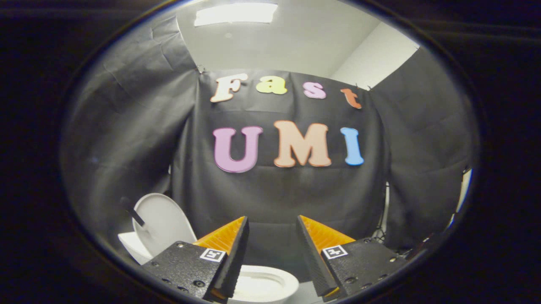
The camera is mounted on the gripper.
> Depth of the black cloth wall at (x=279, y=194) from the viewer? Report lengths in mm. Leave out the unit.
612
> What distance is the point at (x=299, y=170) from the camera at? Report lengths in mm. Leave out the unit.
656
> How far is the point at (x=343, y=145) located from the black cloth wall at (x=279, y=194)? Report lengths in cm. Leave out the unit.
49
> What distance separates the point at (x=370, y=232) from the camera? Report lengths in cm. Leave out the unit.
59
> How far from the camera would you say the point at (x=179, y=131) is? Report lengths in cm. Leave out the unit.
66
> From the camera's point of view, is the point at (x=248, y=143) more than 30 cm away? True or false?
true
